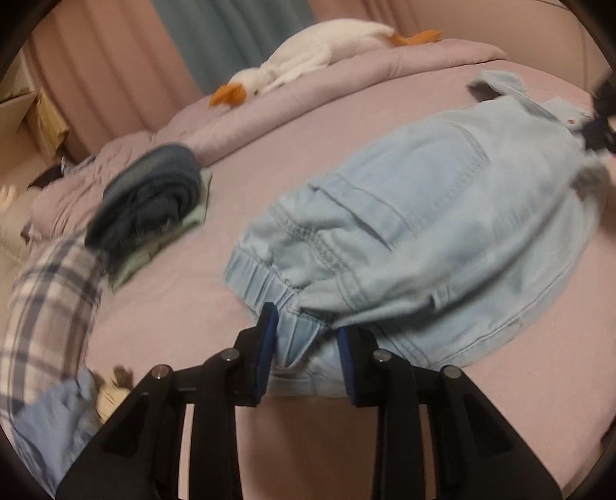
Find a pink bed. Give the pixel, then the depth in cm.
(193, 308), 18.7 centimetres
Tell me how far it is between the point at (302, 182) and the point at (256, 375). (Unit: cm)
22.6
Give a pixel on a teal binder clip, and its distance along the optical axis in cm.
teal binder clip not visible
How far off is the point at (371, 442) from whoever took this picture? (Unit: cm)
8.3
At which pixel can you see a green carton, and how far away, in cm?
green carton not found
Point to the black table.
not in frame
